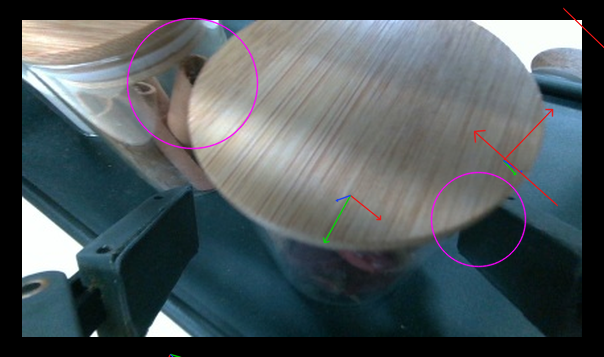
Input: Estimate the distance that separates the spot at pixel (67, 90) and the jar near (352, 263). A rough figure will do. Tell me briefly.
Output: It comes to 104 millimetres.
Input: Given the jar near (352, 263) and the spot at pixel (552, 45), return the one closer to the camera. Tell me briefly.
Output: The closer one is the jar near (352, 263).
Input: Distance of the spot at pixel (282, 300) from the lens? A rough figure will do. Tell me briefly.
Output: Somewhere near 119 millimetres.
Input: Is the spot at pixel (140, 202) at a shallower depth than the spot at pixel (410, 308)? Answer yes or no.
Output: No
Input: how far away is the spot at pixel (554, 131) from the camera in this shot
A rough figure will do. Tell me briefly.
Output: The depth is 149 millimetres.
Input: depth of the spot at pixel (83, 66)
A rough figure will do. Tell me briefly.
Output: The spot at pixel (83, 66) sits about 79 millimetres away.
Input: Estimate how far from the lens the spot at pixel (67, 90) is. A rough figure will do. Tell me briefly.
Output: Depth: 92 millimetres.
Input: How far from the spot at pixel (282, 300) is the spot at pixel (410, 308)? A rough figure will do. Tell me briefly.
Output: Somewhere around 51 millimetres.
